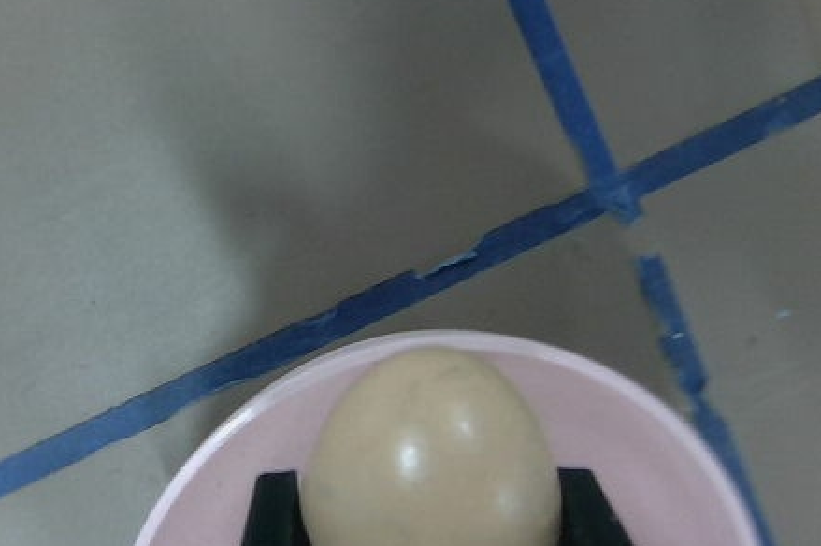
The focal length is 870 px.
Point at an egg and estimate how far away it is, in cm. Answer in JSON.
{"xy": [431, 500], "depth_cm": 13.6}
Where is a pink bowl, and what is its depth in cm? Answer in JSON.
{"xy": [676, 500], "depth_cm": 21.9}
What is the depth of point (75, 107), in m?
0.240
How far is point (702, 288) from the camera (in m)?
0.257
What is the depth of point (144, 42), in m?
0.239
